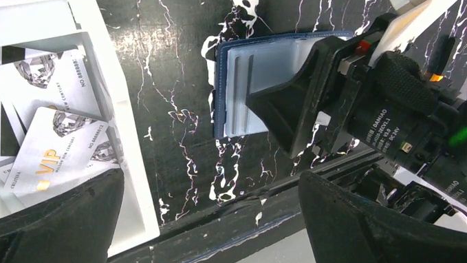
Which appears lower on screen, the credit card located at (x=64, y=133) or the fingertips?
The fingertips.
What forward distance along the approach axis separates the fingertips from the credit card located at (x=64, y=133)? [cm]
6.9 cm.
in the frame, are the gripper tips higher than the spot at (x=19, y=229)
Yes.
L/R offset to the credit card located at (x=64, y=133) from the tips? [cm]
11.4 cm left.
